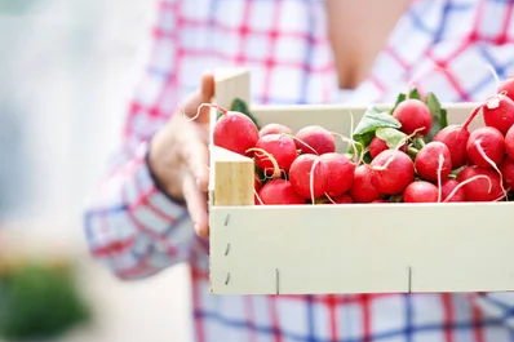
I'm wondering how far the wooden crate at (407, 229) is from the red radish at (481, 183).
[a] 0.1 feet
[b] 0.2 feet
[b]
